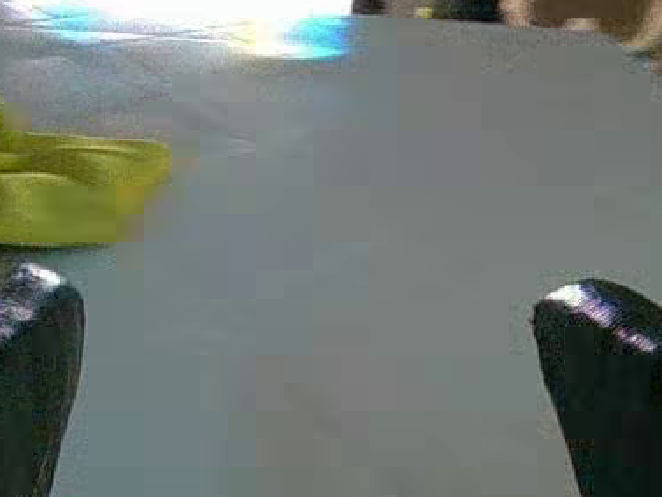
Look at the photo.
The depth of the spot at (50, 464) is 7.9 centimeters.
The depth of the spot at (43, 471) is 7.6 centimeters.
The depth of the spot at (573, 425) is 9.5 centimeters.
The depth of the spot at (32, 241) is 26.0 centimeters.
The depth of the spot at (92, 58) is 54.4 centimeters.
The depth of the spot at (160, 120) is 43.2 centimeters.
